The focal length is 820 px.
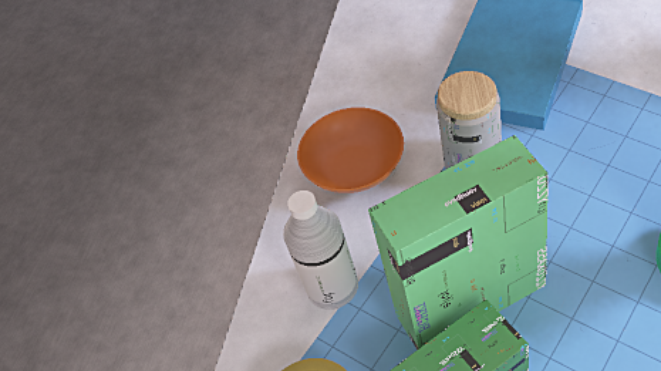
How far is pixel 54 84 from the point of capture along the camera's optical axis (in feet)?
8.728

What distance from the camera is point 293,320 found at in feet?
3.345

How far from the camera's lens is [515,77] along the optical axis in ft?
3.775

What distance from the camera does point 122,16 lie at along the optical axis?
2.812 metres

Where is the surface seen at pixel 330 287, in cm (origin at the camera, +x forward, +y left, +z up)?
(97.8, -0.1, -12.0)

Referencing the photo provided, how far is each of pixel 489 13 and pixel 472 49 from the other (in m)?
0.082

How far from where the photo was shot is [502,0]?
4.110 feet

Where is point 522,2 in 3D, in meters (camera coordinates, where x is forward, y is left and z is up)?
(1.243, -0.298, 0.285)

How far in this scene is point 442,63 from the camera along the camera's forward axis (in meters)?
1.236

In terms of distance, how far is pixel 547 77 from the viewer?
44.83 inches

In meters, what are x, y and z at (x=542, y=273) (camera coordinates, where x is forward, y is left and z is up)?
(0.952, -0.249, -0.104)

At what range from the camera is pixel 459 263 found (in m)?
0.850

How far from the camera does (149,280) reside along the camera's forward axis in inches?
83.99
